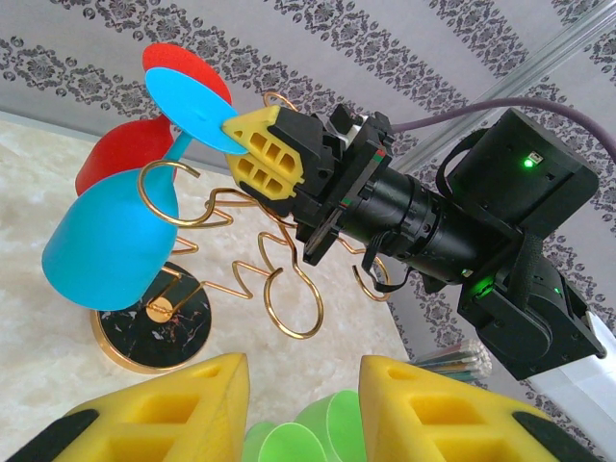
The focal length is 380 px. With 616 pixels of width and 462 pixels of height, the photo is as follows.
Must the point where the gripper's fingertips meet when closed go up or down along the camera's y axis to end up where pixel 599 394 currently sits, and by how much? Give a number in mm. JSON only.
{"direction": "down", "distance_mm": 71}

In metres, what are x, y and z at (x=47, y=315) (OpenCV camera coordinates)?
(-0.288, 0.092, 0.424)

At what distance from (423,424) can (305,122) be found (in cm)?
22.0

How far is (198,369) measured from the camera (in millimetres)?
81

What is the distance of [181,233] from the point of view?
0.606 meters

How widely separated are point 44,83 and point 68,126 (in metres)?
0.082

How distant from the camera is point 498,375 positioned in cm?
75.7

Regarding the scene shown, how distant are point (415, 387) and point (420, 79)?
0.761m

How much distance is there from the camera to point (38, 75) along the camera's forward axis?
510 millimetres

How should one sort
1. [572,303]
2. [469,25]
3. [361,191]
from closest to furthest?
[361,191] < [572,303] < [469,25]

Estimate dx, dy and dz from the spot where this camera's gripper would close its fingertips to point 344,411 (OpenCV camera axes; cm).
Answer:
(4.7, 16.6, 33.2)

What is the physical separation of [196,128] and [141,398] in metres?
0.178

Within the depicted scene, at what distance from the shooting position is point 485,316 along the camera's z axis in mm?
247

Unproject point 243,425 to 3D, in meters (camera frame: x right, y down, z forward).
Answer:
(-0.014, 0.046, 0.089)

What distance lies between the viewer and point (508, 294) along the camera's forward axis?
235mm

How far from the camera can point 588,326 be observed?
0.840 feet

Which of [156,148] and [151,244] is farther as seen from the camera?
[156,148]

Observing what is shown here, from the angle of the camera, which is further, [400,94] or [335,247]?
[335,247]

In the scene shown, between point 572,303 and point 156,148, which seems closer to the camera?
point 572,303

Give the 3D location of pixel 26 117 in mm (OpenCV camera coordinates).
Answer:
(-398, -168, 541)

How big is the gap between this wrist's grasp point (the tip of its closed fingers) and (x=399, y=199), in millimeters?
177

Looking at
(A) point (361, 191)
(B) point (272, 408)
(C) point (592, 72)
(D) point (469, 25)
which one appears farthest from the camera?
(C) point (592, 72)

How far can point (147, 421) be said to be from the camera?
7.1 centimetres

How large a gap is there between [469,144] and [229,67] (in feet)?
1.426

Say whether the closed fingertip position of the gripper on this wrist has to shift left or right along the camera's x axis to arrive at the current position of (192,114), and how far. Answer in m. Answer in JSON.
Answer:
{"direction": "left", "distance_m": 0.068}

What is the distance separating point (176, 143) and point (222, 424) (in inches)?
8.34

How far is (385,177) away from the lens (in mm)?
248
